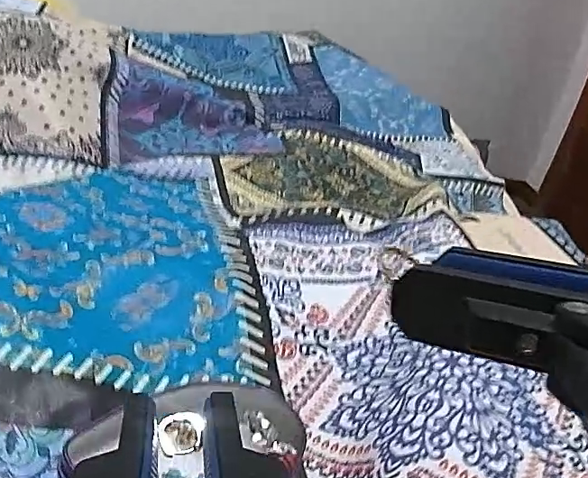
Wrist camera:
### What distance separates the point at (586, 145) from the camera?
About 201.9 centimetres from the camera.

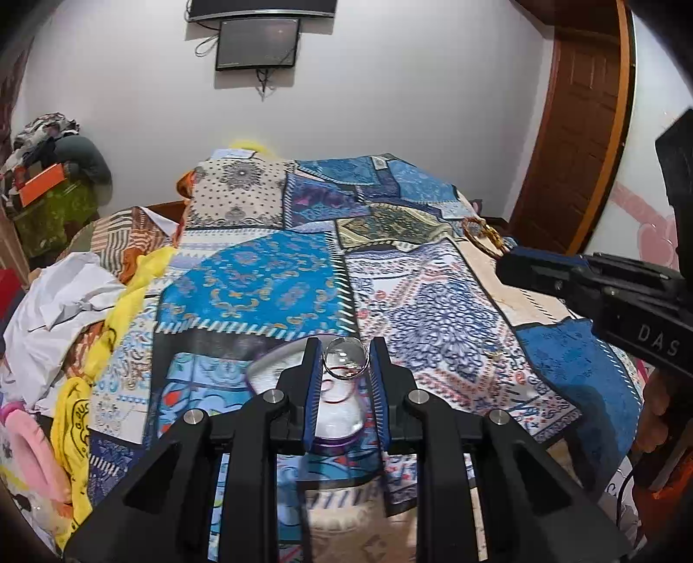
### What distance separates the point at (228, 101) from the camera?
About 104.1 centimetres from the camera.

